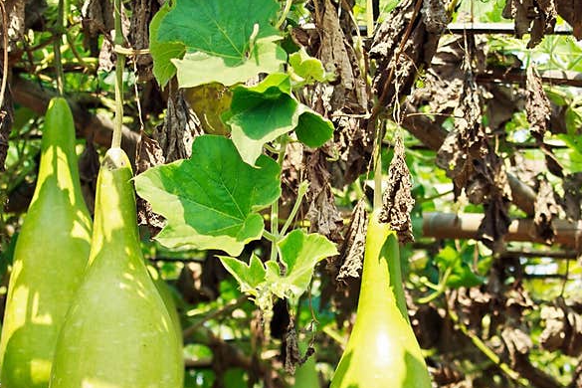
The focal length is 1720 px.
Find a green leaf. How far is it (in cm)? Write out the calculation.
Pixel: (211, 197)
Edge pixels: (140, 195), (280, 189)
Span in the image = √((280 - 140)² + (195 - 189)²) = 140 px
Physical span ≈ 11.3 cm
Distance from the camera = focal length × physical span / span in the image = 1720 × 11.3 / 140 = 138.8 cm
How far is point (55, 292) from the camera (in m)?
1.60
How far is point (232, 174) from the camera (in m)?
1.40
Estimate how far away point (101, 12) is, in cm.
157.3
